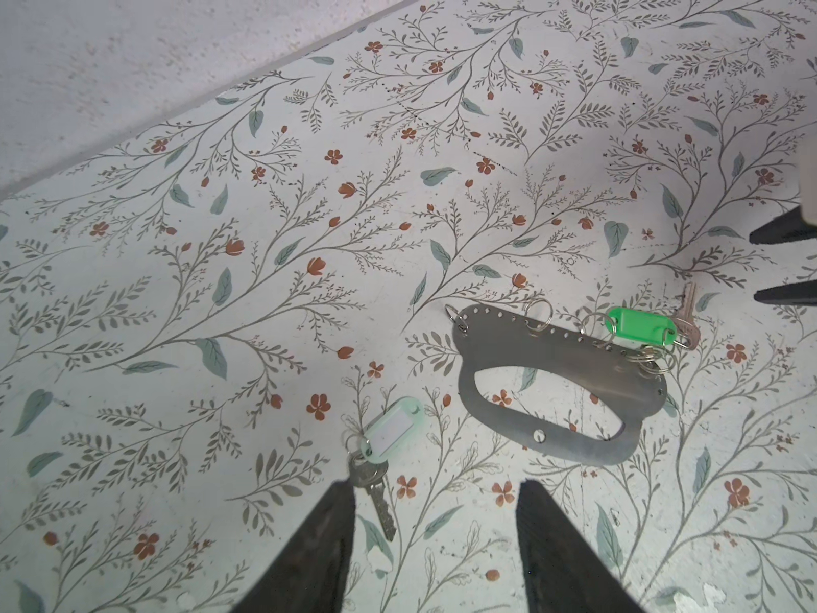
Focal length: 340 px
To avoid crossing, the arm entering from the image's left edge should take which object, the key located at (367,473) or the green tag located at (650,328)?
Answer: the key
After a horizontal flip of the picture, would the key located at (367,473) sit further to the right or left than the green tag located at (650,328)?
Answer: right
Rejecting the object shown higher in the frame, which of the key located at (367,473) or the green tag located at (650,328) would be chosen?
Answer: the key
